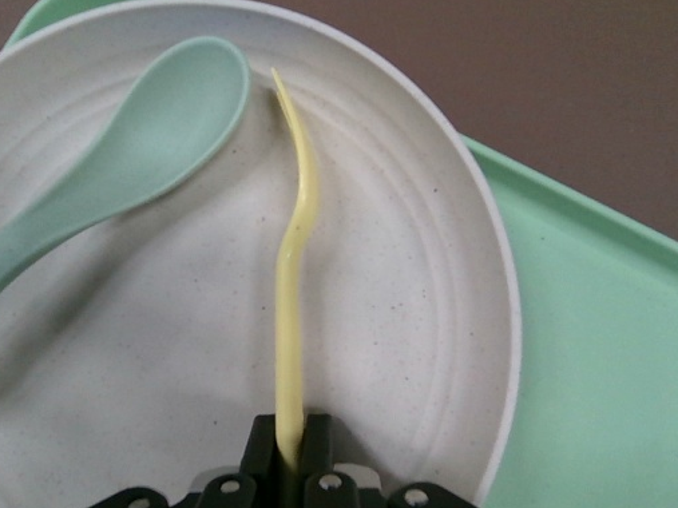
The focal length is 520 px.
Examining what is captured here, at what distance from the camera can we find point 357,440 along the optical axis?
0.498 ft

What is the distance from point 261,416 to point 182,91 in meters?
0.101

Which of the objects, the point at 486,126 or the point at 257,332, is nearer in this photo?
the point at 257,332

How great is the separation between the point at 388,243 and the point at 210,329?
0.198ft

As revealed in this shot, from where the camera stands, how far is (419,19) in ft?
0.613

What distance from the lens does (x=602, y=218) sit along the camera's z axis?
0.158 m

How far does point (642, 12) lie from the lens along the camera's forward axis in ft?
0.600

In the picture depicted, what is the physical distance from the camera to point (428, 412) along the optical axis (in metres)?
0.151

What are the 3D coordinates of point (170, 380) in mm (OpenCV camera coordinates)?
(-51, 38, 155)

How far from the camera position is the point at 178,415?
154 mm

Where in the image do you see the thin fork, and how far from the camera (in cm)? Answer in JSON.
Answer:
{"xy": [294, 274], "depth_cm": 15.4}

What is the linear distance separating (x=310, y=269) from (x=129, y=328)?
0.194 ft

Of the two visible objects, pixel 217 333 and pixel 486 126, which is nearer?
pixel 217 333

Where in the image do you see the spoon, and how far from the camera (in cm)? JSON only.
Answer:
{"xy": [98, 199], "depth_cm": 15.5}

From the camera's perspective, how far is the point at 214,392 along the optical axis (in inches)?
6.08

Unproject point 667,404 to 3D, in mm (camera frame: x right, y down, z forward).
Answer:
(100, 46, 158)

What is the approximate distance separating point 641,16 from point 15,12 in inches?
9.08

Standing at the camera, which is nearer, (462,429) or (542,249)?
(462,429)

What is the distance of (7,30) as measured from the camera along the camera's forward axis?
0.195 metres

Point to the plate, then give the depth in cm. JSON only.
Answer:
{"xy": [404, 326], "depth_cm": 15.6}
